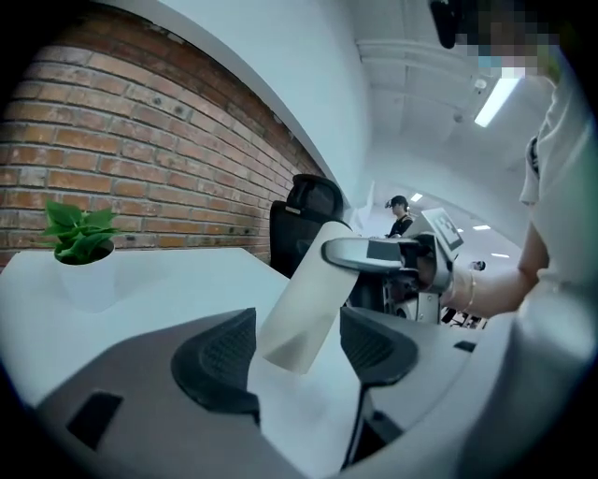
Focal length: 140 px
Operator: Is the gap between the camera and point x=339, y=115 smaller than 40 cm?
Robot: nope
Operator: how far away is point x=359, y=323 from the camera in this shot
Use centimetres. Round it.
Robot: 7 cm
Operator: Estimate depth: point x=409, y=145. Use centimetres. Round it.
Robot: 195 cm
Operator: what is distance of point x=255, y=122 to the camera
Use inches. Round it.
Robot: 22 in
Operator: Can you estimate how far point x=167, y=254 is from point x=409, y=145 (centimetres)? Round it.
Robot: 345 cm
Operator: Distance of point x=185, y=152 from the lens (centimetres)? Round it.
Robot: 39 cm
